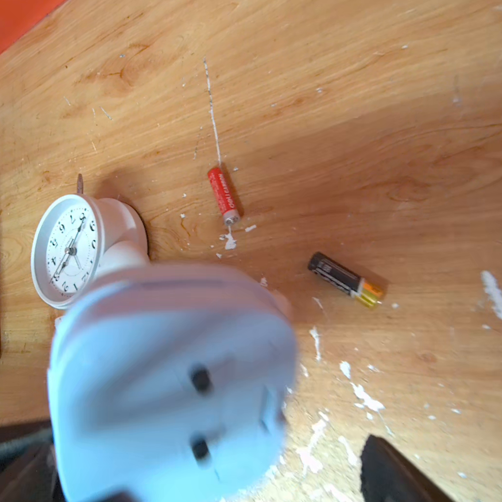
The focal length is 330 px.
Of the two objects the black battery near (345,287) and the white round clock, the farther one from the fingertips is the white round clock.
In this photo, the way the white round clock must go, left or right, to reach the red battery near (224,194) is right.
The red battery near (224,194) is the target; the vertical direction the black battery near (345,287) needs to travel in the image is up.
